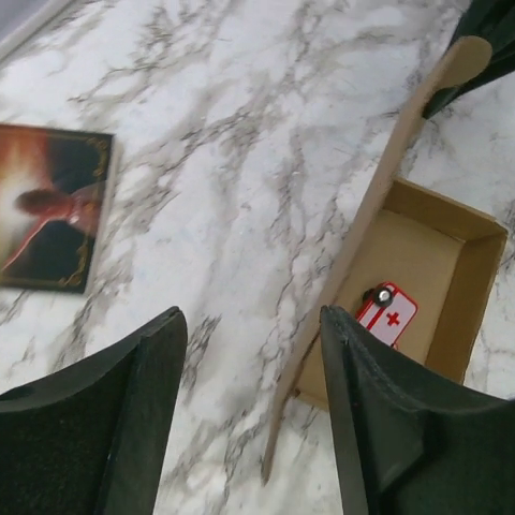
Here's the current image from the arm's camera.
To slide the book toward the centre of the photo, which side of it should you push on, right or left? left
Would the book be left of centre in a horizontally flipped copy of this image? no
